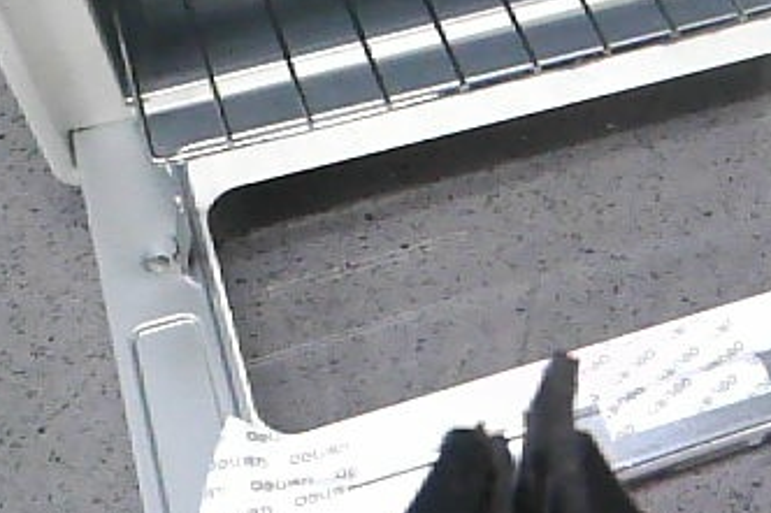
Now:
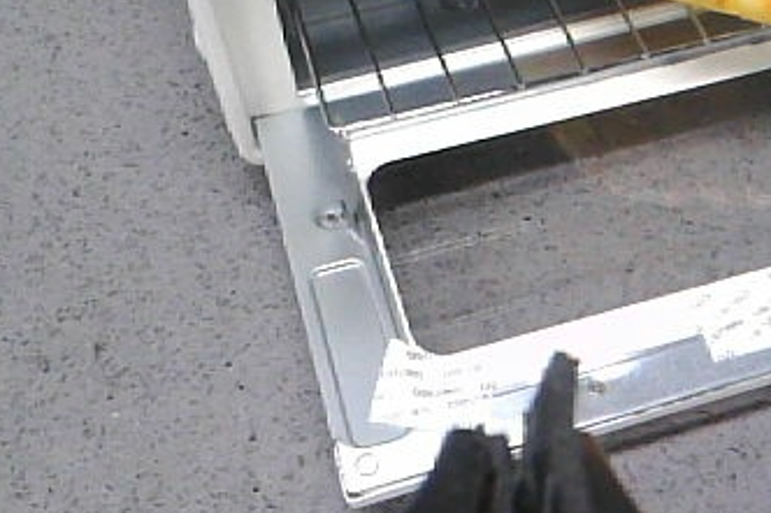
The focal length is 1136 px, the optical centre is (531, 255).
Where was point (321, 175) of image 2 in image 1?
[151, 206]
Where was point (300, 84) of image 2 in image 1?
[125, 92]
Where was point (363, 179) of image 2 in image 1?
[202, 210]
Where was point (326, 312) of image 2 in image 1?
[150, 381]
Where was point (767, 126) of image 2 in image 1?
[679, 135]
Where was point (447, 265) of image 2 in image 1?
[308, 304]
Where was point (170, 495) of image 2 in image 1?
out of view
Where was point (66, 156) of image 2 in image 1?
out of view
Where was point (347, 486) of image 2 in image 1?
out of view
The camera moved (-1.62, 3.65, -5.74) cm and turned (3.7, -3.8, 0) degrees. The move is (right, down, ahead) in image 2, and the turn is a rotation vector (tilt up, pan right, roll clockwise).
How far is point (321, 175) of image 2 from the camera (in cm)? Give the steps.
In image 1: (151, 206)
Lens distortion: small
Corrected for the turn = (151, 206) rotated by (-3.7, 3.8, 0) degrees = (233, 280)
Shift in y = 280 − 175 = 105 px
Pixels from centre = 280 − 255 = 25 px
Depth = (focal length × move down − pixels from centre × move ahead) ÷ shift = (1136 × 3.65 − 25 × (-5.74)) ÷ 105 = (4146.4 − (-143.5)) ÷ 105 = 4289.9 ÷ 105 = 40.9 cm
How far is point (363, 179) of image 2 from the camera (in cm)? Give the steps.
In image 1: (202, 210)
Lens distortion: small
Corrected for the turn = (202, 210) rotated by (-3.7, 3.8, 0) degrees = (282, 284)
Shift in y = 284 − 179 = 105 px
Pixels from centre = 284 − 255 = 29 px
Depth = (focal length × move down − pixels from centre × move ahead) ÷ shift = (1136 × 3.65 − 29 × (-5.74)) ÷ 105 = (4146.4 − (-166.46)) ÷ 105 = 4312.86 ÷ 105 = 41.1 cm
